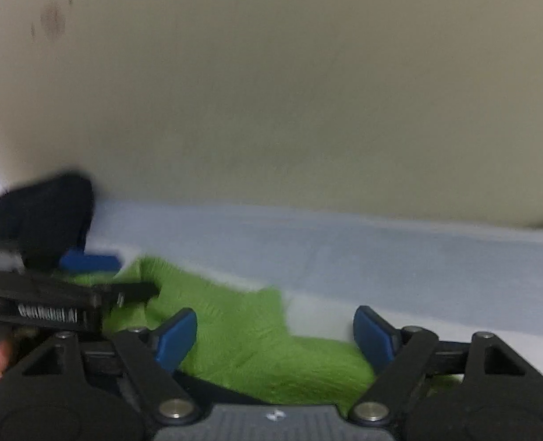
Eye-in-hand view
Prompt: At what distance from the camera does the pale blue bed sheet at (459,270) appear?
[A] 165 millimeters
[B] 303 millimeters
Response: A

Prompt: How far does the camera sit from the spot at (527,124)?
[A] 50 millimeters
[B] 418 millimeters
[C] 206 millimeters
[D] 101 millimeters
Response: D

Prompt: I need to know: is the spot at (477,26) nearer the camera than the spot at (287,37) is?
[A] No
[B] Yes
Response: B

Prompt: Tell me the distance between the camera and the spot at (185,325).
[A] 275 millimeters
[B] 175 millimeters
[C] 432 millimeters
[D] 111 millimeters
Response: D

Prompt: Range to the spot at (61,430)?
[A] 45 millimeters
[B] 22 millimeters
[C] 5 millimeters
[D] 11 millimeters
Response: A

